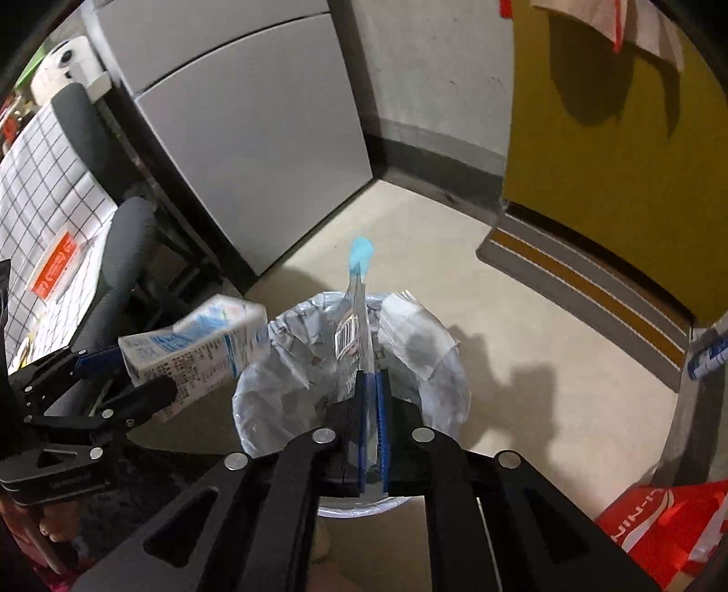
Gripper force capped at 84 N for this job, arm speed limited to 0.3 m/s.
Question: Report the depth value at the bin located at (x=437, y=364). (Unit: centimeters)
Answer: approximately 29.6 centimeters

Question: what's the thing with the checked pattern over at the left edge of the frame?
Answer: It's a chair with a white and dark checked cover on it.

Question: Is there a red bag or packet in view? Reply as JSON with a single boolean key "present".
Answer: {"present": true}

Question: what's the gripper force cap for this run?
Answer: The gripper force is capped at 84 N.

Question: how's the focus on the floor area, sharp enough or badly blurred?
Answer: reasonably sharp

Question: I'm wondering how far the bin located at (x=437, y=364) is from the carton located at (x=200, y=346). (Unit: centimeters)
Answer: approximately 23.5 centimeters

